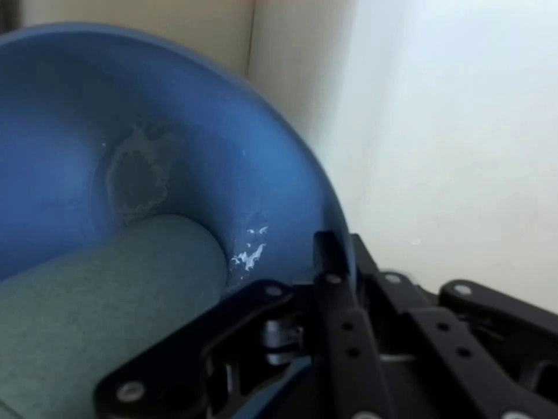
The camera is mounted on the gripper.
Pixel (411, 229) appears at a camera distance of 41.1 centimetres.
The distance from the camera to the sink basin near (469, 128) is 37.0 centimetres.
Between pixel (332, 144) and pixel (485, 319), the object deeper in the scene is pixel (332, 144).
